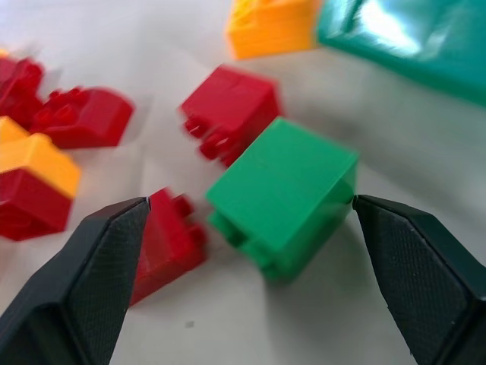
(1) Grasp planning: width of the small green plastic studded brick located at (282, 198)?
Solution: 0.045 metres.
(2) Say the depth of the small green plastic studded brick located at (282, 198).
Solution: 0.087 metres.
